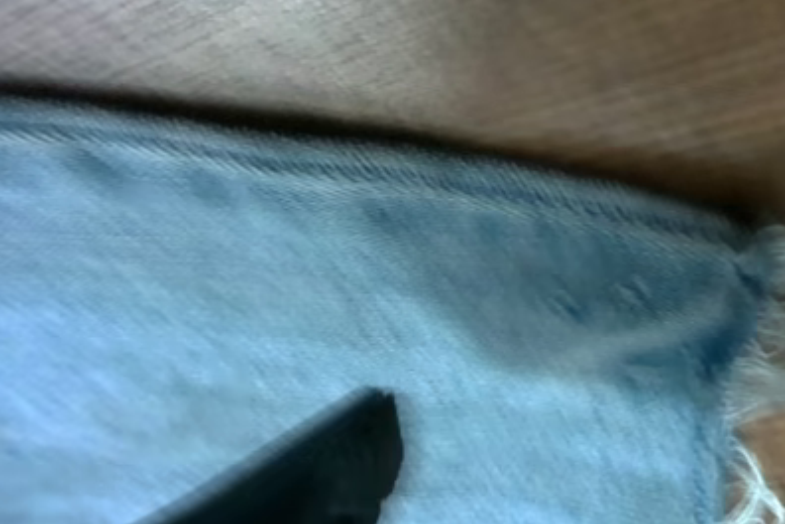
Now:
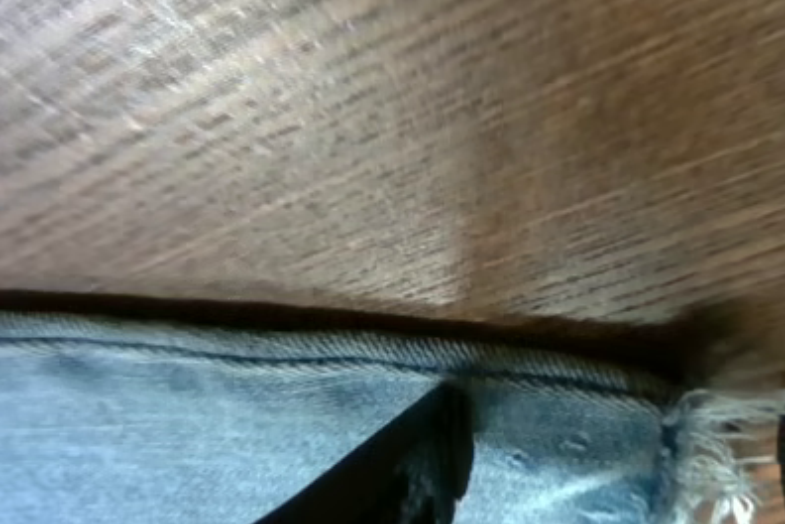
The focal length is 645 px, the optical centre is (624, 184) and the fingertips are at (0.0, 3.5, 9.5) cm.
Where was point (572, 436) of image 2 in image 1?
[623, 278]
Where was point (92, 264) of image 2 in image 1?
[103, 47]
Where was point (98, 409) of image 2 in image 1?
[116, 216]
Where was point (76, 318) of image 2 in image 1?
[89, 105]
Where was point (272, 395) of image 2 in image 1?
[301, 207]
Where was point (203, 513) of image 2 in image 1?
[226, 341]
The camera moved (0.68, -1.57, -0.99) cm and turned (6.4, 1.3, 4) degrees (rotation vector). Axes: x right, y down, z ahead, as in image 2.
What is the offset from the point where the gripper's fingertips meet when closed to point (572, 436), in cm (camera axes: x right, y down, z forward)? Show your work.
Match in image 1: (623, 278)
Lens distortion: small
With the camera's turn undone = (623, 278) rotated by (-6.4, -1.3, -4) degrees = (617, 353)
Shift in y = 353 - 436 = -83 px
Pixels from centre = 353 - 184 = 169 px
Depth = (focal length * move down - pixels from centre * move ahead) / shift = (645 * (-1.57) - 169 * (-0.99)) / (-83) = (-1012.65 - (-167.31)) / (-83) = -845.34 / (-83) = 10.2 cm
Right of the camera = (x - centre x) * depth / focal length = (572 - 624) * 10.2 / 645 = -0.8 cm
Down from the camera = (y - centre y) * depth / focal length = (436 - 184) * 10.2 / 645 = 4.0 cm
Offset = (right, down, depth) - fingertips = (-0.8, 4.0, 10.2) - (0.0, 3.5, 9.5) = (-0.8, 0.5, 0.7) cm
Between the fingers? yes
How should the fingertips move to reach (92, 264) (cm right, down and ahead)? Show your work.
Match in image 1: (103, 47)
Lens distortion: small
With the camera's turn undone = (103, 47) rotated by (-6.4, -1.3, -4) degrees = (80, 156)
Shift in y = 156 - 264 = -108 px
Pixels from centre = 156 - 184 = -28 px
Depth = (focal length * move down - pixels from centre * move ahead) / shift = (645 * (-1.57) - (-28) * (-0.99)) / (-108) = (-1012.65 - 27.72) / (-108) = -1040.37 / (-108) = 9.6 cm
Right of the camera ≈ -8.1 cm
Down from the camera ≈ 1.2 cm
Offset = (right, down, depth) - fingertips = (-8.1, 1.2, 9.6) - (0.0, 3.5, 9.5) = (-8.1, -2.3, 0.1) cm
Between the fingers? no
